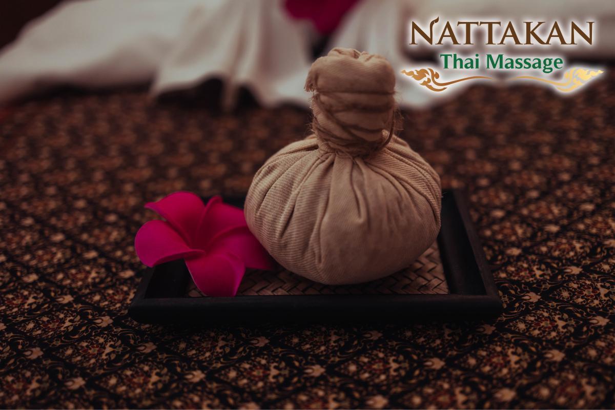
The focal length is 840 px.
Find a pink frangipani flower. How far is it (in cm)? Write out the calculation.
Location: (202, 241)
Edges: (147, 222), (271, 268)
Apparent size = sqrt((271 - 147)^2 + (268 - 222)^2) = 132 px
Actual size ≈ 7.5 cm
Distance from the camera = focal length * actual size / apparent size = 840 * 7.5 / 132 = 47.7 cm
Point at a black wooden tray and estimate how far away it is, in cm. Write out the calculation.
Location: (337, 307)
Edges: (128, 310), (491, 276)
Apparent size = sqrt((491 - 128)^2 + (310 - 276)^2) = 365 px
Actual size ≈ 19.3 cm
Distance from the camera = focal length * actual size / apparent size = 840 * 19.3 / 365 = 44.4 cm
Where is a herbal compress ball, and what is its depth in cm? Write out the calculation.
Location: (346, 181)
Edges: (335, 283), (359, 52)
Apparent size = sqrt((359 - 335)^2 + (283 - 52)^2) = 232 px
Actual size ≈ 12.0 cm
Distance from the camera = focal length * actual size / apparent size = 840 * 12.0 / 232 = 43.4 cm
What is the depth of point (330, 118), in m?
0.431
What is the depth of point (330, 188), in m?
0.431
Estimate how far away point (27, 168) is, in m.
0.669
